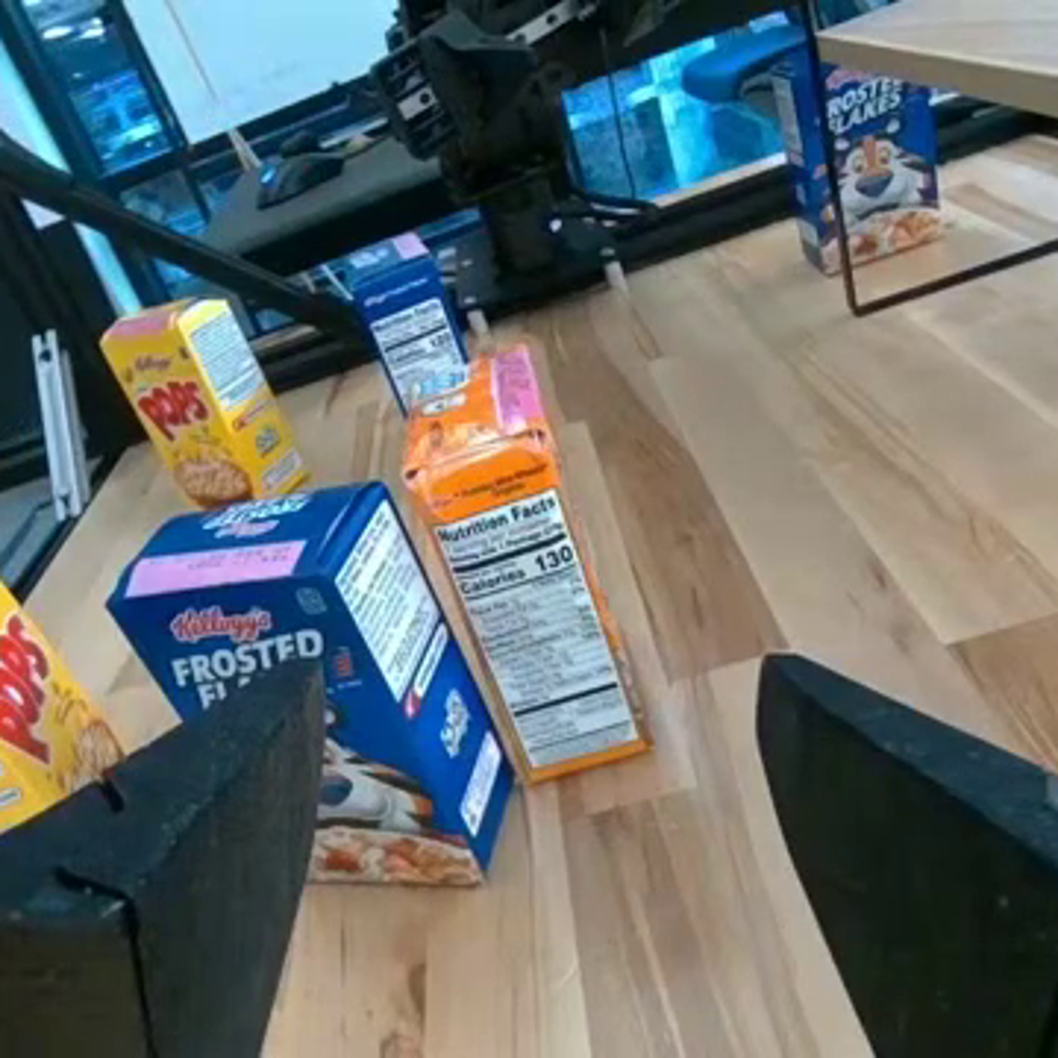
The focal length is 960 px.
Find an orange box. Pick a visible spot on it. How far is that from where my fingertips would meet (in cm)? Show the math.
Where the fingertips would meet: at (553, 691), depth ≈ 10.9 cm
Orange box: at (480, 439), depth ≈ 26.2 cm
Forward = object depth - fingertip depth = 26.2 - 10.9 = 15.3 cm
Right of the fingertips ≈ -0.5 cm
Down from the fingertips ≈ -4.3 cm
Distance = sqrt(forward^2 + right^2 + down^2) = sqrt(15.3^2 + (-0.5)^2 + (-4.3)^2) = 15.9 cm
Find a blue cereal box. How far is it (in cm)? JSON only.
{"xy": [263, 583], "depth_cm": 23.6}
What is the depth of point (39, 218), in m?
0.710
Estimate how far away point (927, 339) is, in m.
0.476
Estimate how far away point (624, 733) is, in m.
0.304
